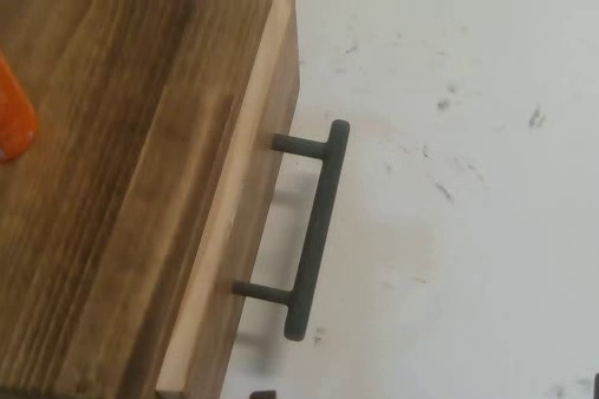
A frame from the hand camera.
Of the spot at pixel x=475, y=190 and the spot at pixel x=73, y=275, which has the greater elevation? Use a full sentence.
The one that's higher is the spot at pixel x=73, y=275.
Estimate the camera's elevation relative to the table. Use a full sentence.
The camera is 50.9 cm above the table.
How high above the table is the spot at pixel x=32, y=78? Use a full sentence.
The spot at pixel x=32, y=78 is 13.4 cm above the table.
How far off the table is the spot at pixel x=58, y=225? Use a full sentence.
Measured up from the table, the spot at pixel x=58, y=225 is at 13.4 cm.
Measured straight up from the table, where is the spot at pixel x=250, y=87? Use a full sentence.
Relative to the table, the height of the spot at pixel x=250, y=87 is 13.0 cm.
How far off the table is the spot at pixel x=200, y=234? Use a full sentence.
Relative to the table, the height of the spot at pixel x=200, y=234 is 12.6 cm.
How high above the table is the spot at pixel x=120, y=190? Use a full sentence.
The spot at pixel x=120, y=190 is 13.5 cm above the table.
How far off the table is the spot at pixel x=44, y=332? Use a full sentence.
Relative to the table, the height of the spot at pixel x=44, y=332 is 13.3 cm.
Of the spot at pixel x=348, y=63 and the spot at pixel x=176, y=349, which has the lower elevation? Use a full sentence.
Of the spot at pixel x=348, y=63 and the spot at pixel x=176, y=349, the spot at pixel x=348, y=63 is lower.
